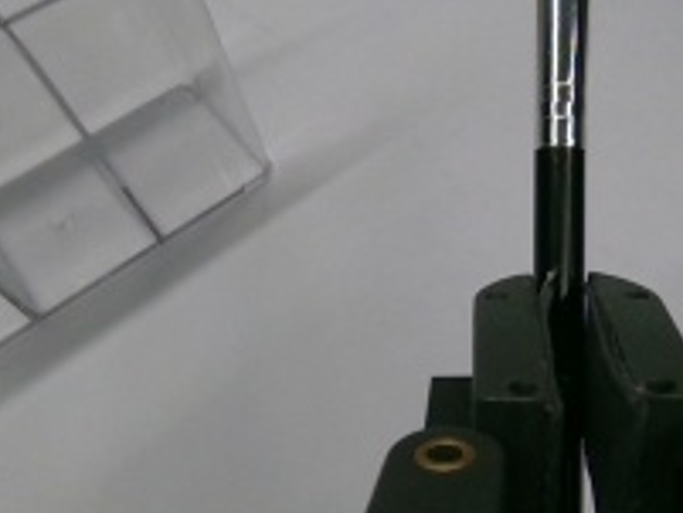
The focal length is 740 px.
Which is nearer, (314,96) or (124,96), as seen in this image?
(124,96)

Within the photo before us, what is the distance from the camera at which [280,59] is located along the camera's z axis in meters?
0.283

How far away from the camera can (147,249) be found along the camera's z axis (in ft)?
0.802

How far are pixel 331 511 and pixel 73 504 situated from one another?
6.8 centimetres

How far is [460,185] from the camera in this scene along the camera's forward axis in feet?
0.780

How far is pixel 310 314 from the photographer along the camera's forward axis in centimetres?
22.2

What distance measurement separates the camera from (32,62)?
183mm

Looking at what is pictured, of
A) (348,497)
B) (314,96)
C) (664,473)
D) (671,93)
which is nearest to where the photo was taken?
(664,473)

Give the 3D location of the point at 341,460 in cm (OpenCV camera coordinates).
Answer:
(0.1, 5.4, 19.6)

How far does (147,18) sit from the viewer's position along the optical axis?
19.2 centimetres

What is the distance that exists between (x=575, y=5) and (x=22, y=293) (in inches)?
7.26

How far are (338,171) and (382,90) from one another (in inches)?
1.52

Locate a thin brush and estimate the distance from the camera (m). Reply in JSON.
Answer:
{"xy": [558, 56], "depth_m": 0.090}

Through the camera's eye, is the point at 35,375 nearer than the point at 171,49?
No

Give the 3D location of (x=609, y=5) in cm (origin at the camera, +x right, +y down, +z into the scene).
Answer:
(10.2, -9.6, 27.1)

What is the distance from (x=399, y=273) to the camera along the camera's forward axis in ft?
0.735

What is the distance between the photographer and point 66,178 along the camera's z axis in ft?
0.688

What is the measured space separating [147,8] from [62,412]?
0.111 metres
